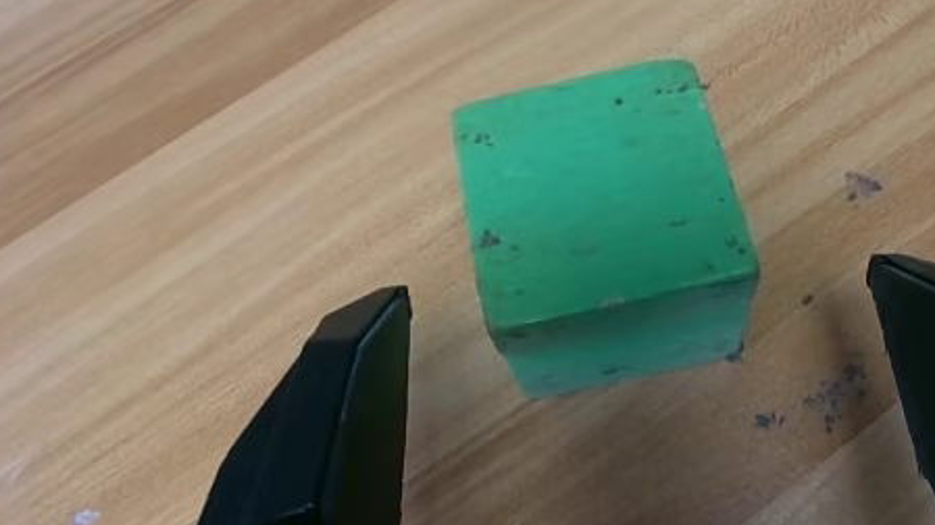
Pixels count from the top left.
[request] Quick check: width of the green block seen at (604, 246) in m? Round it. Number only.
[reply] 0.04
[request] Can you tell how far the green block seen at (604, 246) is from the camera in m? Round it. Number only.
[reply] 0.12
